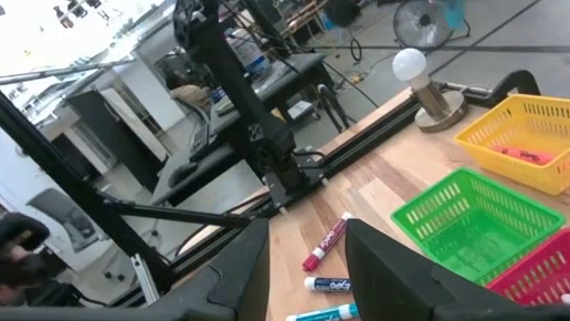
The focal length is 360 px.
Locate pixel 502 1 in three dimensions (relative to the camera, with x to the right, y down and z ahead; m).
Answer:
(2.048, -1.497, 3.464)

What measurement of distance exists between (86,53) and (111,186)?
4.964ft

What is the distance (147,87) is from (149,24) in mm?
698

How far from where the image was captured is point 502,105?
52.9cm

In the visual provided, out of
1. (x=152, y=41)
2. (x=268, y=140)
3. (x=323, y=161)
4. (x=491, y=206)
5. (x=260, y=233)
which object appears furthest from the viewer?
(x=152, y=41)

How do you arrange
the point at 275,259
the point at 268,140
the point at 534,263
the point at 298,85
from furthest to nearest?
the point at 298,85, the point at 268,140, the point at 275,259, the point at 534,263

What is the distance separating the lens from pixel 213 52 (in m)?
0.639

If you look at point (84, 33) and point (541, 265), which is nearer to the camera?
point (541, 265)

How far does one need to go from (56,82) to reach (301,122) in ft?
8.720

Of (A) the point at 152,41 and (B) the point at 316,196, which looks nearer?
(B) the point at 316,196

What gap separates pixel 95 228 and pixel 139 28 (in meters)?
2.218

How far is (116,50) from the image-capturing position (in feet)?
12.869

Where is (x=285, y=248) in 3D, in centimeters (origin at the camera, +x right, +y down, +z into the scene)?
(0.0, 15.9, 64.6)

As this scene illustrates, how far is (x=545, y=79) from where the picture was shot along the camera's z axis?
2176 millimetres

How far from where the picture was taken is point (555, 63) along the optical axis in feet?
7.374

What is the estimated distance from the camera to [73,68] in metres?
3.798

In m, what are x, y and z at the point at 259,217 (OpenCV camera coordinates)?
(-0.057, 0.124, 0.779)

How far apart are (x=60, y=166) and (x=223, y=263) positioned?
727mm

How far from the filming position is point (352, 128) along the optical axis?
0.881m

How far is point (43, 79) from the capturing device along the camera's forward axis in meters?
3.696

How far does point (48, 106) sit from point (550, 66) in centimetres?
442.1

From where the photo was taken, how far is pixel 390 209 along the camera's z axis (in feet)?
1.873

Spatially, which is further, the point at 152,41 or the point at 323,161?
the point at 152,41
